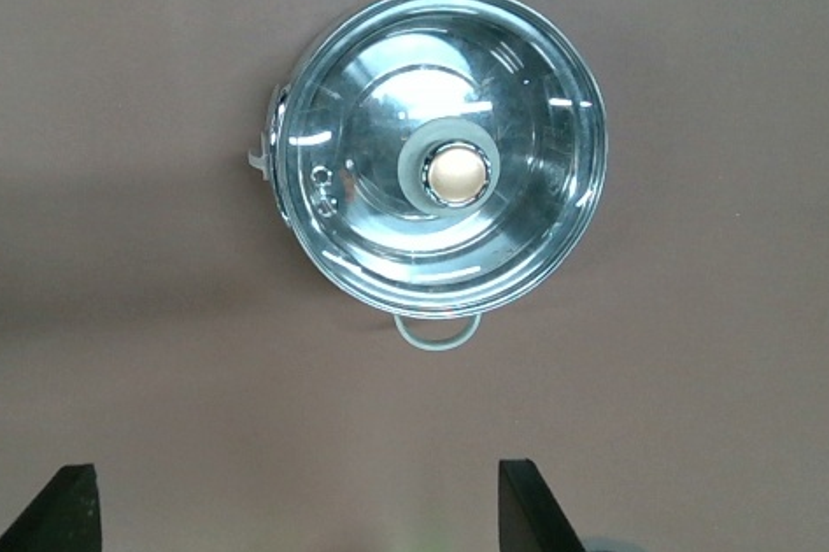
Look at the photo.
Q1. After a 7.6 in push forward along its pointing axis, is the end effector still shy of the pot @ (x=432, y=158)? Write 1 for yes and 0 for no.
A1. 1

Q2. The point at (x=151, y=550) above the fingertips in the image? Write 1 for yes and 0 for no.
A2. 0.

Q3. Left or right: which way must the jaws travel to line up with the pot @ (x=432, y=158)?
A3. Right.

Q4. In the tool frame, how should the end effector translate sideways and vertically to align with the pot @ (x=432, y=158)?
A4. 2.8 in to the right, 2.8 in up.

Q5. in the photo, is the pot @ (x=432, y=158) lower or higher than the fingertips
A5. Higher.

